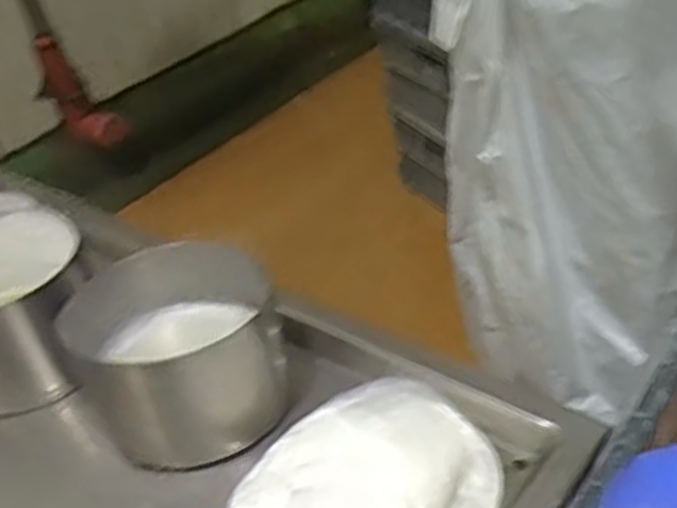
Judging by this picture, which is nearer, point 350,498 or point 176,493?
point 350,498

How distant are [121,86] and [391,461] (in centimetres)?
233.2

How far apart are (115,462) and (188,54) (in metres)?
2.392

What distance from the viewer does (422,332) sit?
6.696ft

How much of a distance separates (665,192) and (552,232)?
0.146m

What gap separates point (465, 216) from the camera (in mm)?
900

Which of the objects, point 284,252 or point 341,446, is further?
point 284,252

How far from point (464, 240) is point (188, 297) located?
1.141 ft

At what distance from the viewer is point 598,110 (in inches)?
26.14

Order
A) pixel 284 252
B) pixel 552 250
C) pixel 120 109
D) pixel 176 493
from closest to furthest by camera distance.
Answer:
pixel 176 493 → pixel 552 250 → pixel 284 252 → pixel 120 109

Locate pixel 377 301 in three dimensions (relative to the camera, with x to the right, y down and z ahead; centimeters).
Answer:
(10.1, 11.9, 202.5)

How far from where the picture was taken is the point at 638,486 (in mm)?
341

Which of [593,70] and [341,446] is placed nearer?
[341,446]

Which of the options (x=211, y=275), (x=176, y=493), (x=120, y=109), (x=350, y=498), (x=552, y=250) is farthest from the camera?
(x=120, y=109)

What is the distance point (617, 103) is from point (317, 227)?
1397 millimetres

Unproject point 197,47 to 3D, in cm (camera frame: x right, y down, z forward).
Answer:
(-45.7, -69.1, 287.7)

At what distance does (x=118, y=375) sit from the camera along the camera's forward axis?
59.0 cm

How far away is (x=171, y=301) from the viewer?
0.694 metres

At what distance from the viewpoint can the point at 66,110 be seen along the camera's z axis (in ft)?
8.392

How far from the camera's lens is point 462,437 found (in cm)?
58.1

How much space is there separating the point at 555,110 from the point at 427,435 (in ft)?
1.042

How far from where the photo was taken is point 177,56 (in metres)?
2.871

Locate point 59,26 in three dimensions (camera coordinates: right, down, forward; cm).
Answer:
(-80.7, -67.1, 260.0)
